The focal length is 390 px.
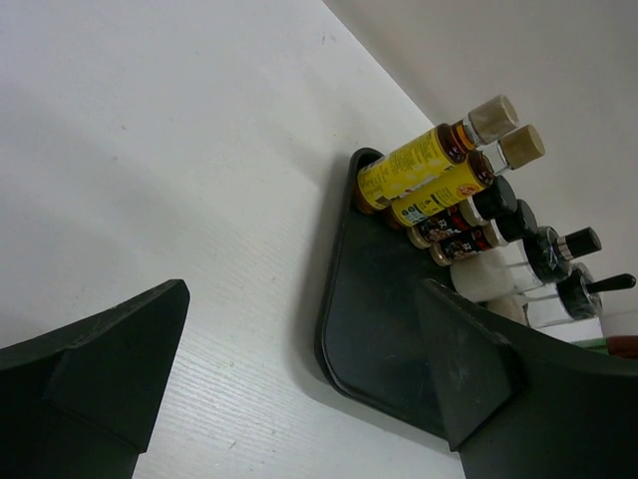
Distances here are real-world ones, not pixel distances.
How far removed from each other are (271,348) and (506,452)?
196 millimetres

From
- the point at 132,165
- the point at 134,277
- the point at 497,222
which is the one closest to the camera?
the point at 134,277

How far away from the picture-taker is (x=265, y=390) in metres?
0.250

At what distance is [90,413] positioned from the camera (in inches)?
3.42

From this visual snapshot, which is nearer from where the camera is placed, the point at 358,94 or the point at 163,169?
the point at 163,169

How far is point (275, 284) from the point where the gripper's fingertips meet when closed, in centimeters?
13.7

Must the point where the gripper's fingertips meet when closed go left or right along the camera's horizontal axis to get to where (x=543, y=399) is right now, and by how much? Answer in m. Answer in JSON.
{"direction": "right", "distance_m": 0.046}

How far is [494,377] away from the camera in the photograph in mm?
86

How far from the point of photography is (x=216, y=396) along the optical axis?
0.228m

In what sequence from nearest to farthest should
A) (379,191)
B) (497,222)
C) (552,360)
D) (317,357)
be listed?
(552,360)
(317,357)
(379,191)
(497,222)

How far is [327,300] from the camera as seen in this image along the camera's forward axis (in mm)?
279

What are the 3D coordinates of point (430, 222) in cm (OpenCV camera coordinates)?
(12.1, -2.4, 39.9)

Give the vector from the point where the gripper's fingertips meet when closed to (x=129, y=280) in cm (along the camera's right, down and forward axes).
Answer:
(-9.8, 0.4, 6.8)

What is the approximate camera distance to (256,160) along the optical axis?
0.313 m

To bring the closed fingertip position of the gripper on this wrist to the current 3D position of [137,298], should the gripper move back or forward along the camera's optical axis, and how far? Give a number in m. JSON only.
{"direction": "back", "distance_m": 0.029}

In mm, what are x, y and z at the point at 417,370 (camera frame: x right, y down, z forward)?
(96, 115, 354)

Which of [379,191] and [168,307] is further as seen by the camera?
[379,191]

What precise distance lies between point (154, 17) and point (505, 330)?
12.81 inches

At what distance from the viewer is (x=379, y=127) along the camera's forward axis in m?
0.461

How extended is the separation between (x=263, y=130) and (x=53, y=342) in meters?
0.271

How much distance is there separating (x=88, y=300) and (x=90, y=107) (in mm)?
121

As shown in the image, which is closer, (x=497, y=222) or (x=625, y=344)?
(x=497, y=222)

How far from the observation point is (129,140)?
246 millimetres

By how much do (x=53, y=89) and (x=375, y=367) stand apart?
296mm

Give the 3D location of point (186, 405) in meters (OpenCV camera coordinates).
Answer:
(-0.070, 0.090, 0.216)

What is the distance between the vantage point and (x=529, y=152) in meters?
0.304

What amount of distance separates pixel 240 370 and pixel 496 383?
187 millimetres
